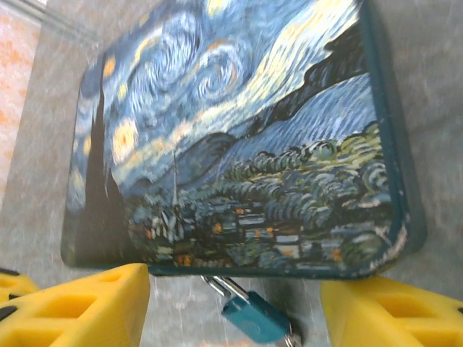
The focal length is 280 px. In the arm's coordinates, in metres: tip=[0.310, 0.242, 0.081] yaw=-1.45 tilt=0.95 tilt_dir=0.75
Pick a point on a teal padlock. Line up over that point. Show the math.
Teal padlock: pixel (249, 318)
Where the gripper would land: (235, 277)
Error right in the picture ≈ -0.024 m (measured parallel to the ground, though from here the point appears right of the landing spot)
Error up in the picture ≈ -0.022 m
Picture right, in the arm's axes = (cos(yaw), sin(yaw)) = (cos(-1.45), sin(-1.45)) = (0.121, -0.993)
Picture up, in the arm's axes = (-sin(yaw), cos(yaw)) = (0.993, 0.121)
Move = error right × picture right + error up × picture up = -0.024 × (0.121, -0.993) + (-0.022) × (0.993, 0.121) = (-0.025, 0.021) m
Target = tip + move = (0.310, 0.242) + (-0.025, 0.021) = (0.285, 0.263) m
Length of the move = √((-0.025)² + 0.021²) = 0.033 m
Lined up already (within 0.02 m)? 0.033 ≥ 0.02, so no
